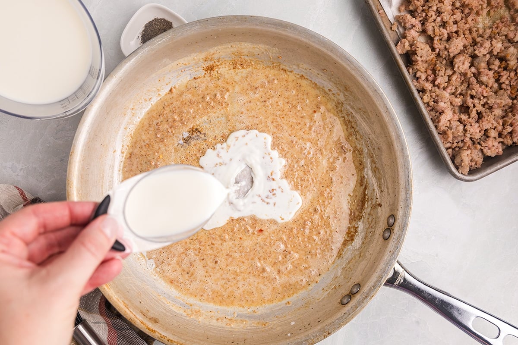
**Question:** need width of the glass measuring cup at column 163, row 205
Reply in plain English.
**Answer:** To fit around the glass measuring cup at column 163, row 205, the fingers should spread 53 mm.

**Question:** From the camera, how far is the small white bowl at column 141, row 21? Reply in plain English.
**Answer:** Measured from the camera, the small white bowl at column 141, row 21 is 472 mm away.

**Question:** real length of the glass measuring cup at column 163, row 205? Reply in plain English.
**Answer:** Measured end to end, the glass measuring cup at column 163, row 205 is approximately 97 mm.

